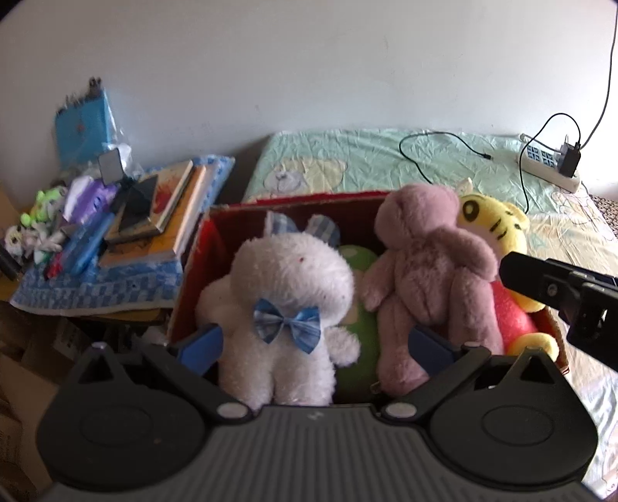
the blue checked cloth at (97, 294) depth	38.4 centimetres.
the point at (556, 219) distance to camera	39.2 centimetres.
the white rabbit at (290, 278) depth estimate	15.9 centimetres.
